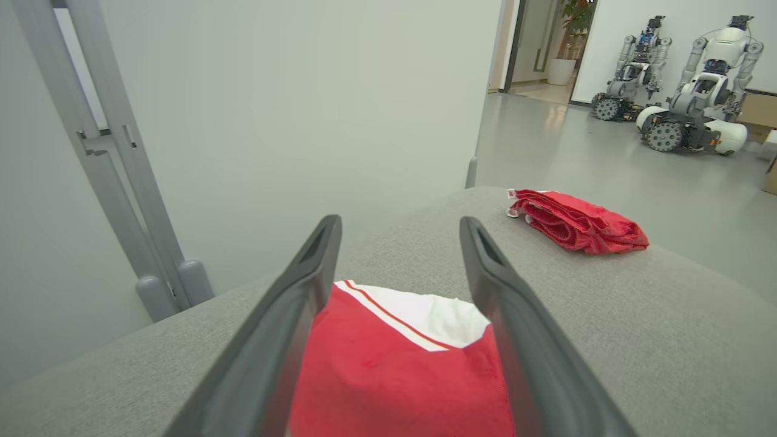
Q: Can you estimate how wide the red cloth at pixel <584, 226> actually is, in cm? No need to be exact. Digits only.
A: 7
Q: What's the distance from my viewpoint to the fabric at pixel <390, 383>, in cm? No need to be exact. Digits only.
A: 16
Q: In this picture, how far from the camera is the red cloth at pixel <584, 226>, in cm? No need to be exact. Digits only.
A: 39
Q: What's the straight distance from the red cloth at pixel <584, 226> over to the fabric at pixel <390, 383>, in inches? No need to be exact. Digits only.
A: 14
